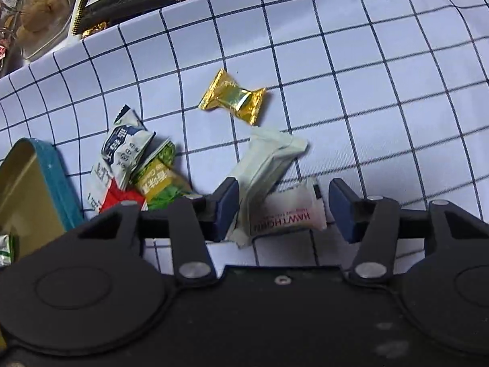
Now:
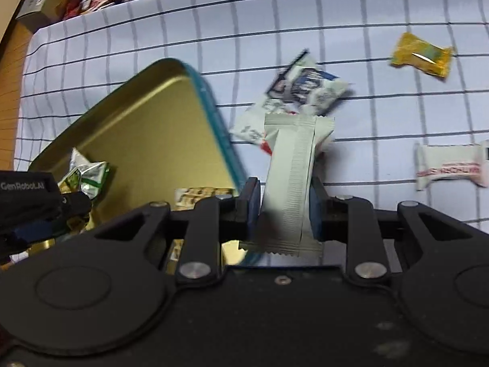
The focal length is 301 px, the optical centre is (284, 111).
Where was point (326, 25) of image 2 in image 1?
[141, 78]
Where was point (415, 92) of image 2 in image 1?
[231, 140]
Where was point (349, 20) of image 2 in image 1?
[162, 68]
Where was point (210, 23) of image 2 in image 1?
[52, 95]
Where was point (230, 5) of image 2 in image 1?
[60, 76]
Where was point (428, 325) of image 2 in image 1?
on the gripper
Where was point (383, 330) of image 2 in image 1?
on the gripper
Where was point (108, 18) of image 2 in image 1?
out of view
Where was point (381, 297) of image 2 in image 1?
on the gripper
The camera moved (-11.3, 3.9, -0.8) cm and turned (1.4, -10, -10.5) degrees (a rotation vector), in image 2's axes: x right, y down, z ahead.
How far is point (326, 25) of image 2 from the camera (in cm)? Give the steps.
In image 1: (141, 78)
Lens distortion: too large to triangulate
Depth by eye ≈ 26.8 cm
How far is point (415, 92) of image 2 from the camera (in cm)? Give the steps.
In image 1: (231, 140)
Lens distortion: too large to triangulate
Depth by eye ≈ 23.1 cm
